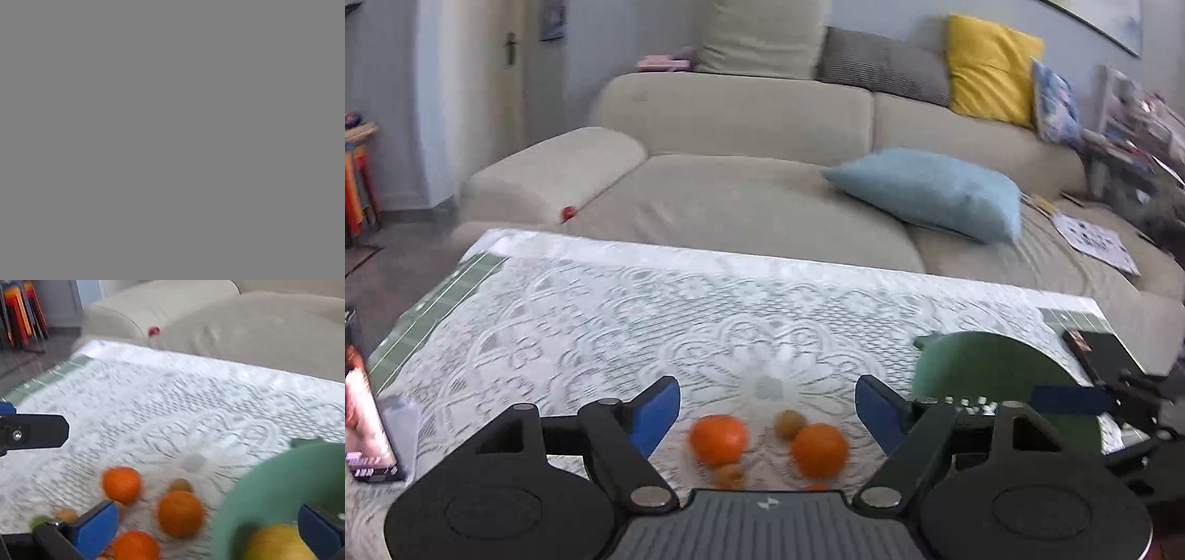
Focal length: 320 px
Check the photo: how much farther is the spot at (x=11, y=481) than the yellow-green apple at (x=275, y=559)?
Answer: 8.9 inches
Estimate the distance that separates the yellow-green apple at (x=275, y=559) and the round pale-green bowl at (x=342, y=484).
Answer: 4.3 inches
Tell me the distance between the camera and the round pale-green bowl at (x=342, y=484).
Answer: 10.2 inches
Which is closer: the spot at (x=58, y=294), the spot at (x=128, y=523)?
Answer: The spot at (x=128, y=523)
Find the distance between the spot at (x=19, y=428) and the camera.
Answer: 6.1 inches
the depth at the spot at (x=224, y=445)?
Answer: 16.2 inches
